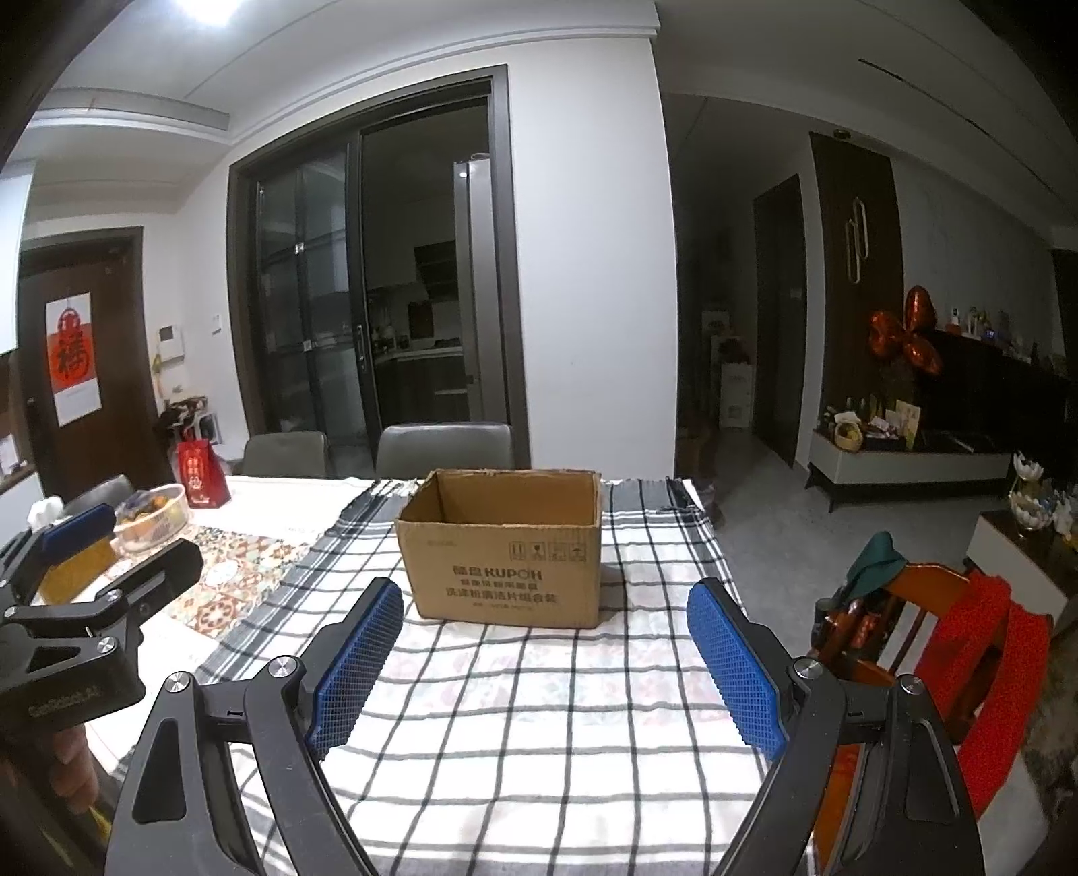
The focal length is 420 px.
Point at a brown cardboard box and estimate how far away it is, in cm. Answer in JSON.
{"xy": [492, 546], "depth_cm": 43.8}
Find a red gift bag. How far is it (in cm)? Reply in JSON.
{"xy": [200, 466], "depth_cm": 80.0}
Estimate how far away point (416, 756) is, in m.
0.309
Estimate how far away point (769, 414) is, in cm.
305.6
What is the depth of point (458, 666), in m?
0.426
